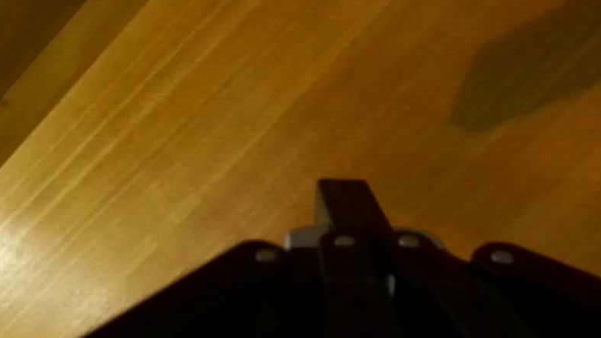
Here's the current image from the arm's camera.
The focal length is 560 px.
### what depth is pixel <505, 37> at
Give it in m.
Maybe 0.209 m.

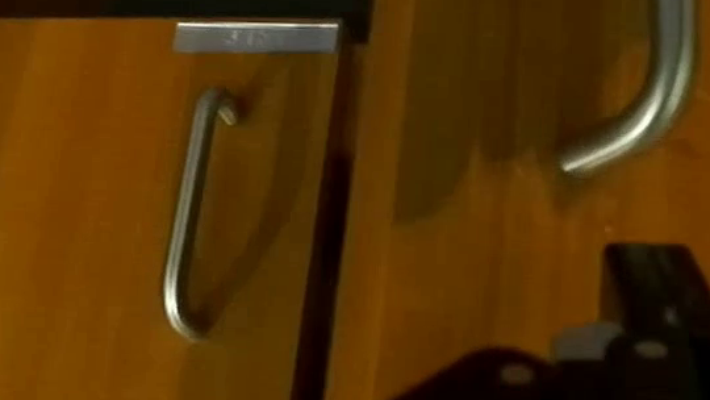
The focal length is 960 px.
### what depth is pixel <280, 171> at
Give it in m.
Maybe 0.422 m.

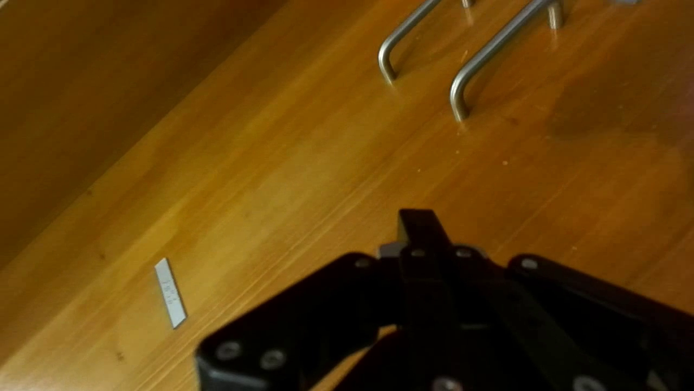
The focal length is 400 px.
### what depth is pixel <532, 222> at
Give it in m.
Maybe 0.230 m.

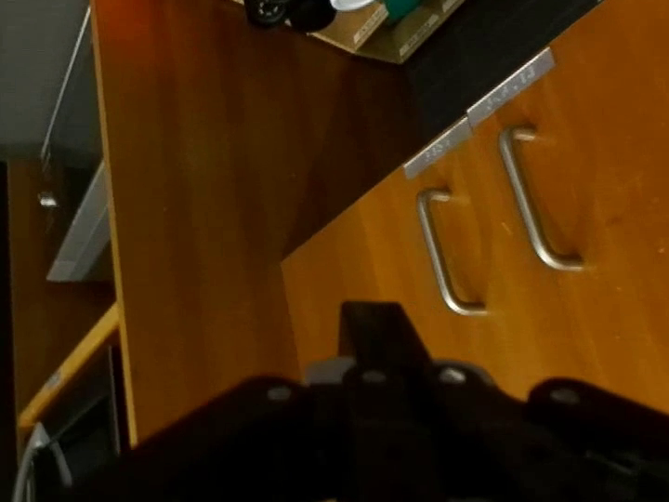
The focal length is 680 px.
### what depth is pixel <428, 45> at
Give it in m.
Maybe 1.054 m.

